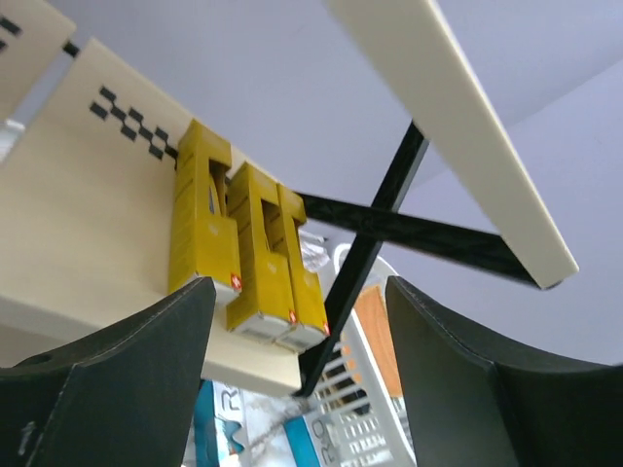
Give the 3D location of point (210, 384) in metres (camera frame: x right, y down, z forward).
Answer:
(-0.127, 0.181, 0.468)

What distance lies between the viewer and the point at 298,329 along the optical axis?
279 millimetres

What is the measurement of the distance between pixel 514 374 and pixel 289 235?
11.16 inches

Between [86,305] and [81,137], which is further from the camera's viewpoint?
[81,137]

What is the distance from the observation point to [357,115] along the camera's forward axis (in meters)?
0.67

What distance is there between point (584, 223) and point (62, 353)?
34.48 inches

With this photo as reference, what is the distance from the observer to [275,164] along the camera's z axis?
0.72m

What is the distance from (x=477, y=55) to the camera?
0.63 meters

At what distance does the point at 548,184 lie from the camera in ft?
2.57

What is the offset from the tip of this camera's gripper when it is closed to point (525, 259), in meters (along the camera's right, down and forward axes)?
(0.112, -0.008, 0.040)

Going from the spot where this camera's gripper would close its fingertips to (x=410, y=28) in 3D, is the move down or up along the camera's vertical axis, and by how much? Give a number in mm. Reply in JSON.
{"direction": "up", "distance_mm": 74}

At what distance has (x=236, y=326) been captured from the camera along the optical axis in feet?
0.85

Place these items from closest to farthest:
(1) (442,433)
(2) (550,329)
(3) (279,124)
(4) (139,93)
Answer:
(1) (442,433)
(4) (139,93)
(3) (279,124)
(2) (550,329)

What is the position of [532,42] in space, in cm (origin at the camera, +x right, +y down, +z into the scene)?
(37.0, -33.1, 63.7)

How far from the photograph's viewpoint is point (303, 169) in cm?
76.0

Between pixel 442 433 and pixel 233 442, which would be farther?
pixel 233 442

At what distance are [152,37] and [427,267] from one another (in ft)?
2.34

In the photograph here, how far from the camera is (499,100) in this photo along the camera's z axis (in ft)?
2.45

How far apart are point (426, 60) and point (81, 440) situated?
122 millimetres

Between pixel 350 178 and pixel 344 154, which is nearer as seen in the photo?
pixel 344 154

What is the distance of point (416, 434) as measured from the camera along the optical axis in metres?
0.11

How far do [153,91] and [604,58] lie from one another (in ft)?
2.75

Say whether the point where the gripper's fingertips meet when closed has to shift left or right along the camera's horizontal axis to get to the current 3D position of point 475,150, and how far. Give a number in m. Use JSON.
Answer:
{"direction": "right", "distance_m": 0.064}

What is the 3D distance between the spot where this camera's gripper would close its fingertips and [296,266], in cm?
16.4

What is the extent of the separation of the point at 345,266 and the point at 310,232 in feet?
2.14

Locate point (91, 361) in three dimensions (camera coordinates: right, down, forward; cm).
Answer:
(-4.4, 2.4, 7.4)

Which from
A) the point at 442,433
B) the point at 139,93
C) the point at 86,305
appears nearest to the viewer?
the point at 442,433
